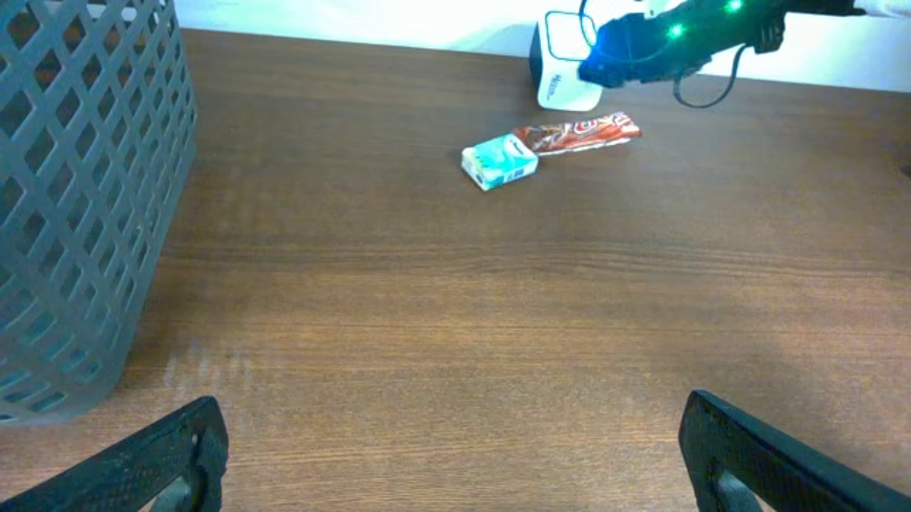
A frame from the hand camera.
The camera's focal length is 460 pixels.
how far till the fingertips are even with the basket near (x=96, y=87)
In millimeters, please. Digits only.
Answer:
223
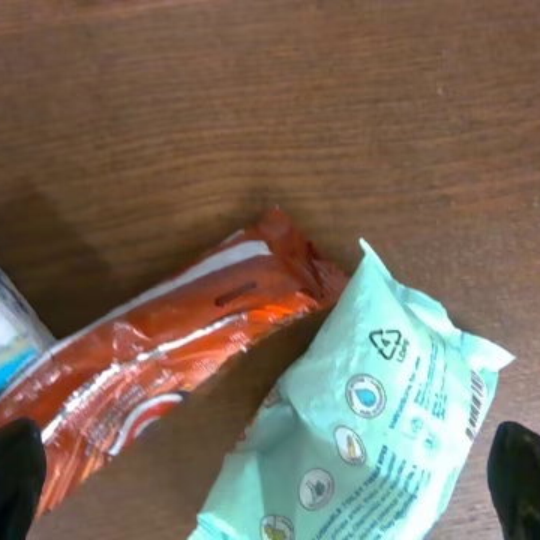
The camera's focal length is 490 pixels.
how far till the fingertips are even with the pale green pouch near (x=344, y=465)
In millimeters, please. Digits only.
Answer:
31
